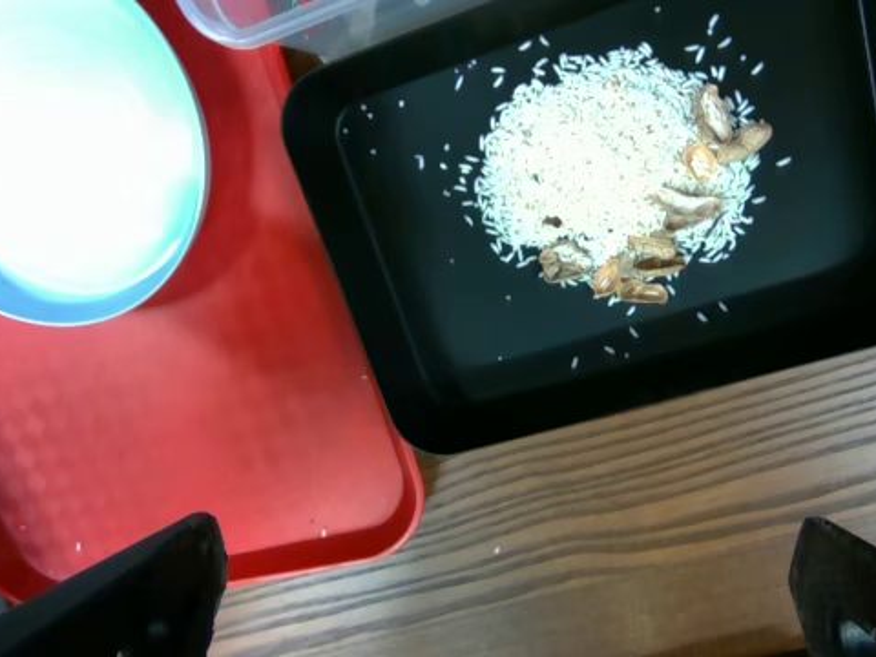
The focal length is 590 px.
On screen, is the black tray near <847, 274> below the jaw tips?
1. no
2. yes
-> 1
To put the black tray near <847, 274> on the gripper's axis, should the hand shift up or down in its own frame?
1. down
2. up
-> 1
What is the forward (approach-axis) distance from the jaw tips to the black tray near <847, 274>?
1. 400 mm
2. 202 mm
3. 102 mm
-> 2
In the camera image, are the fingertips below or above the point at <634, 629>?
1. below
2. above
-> 2
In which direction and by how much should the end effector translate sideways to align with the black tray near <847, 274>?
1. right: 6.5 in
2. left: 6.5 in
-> 1
